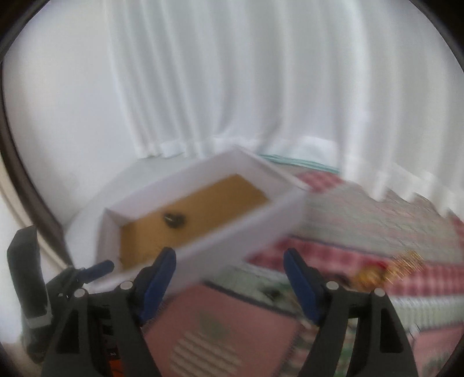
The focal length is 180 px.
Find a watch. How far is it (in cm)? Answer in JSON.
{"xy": [174, 219], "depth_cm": 43.0}
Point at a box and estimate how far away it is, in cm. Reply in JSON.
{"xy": [232, 232], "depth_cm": 27.6}
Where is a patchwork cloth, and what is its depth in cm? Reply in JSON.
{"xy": [362, 217], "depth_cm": 33.4}
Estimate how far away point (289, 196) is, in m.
0.31
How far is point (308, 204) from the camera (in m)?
0.41
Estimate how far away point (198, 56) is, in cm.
48.2
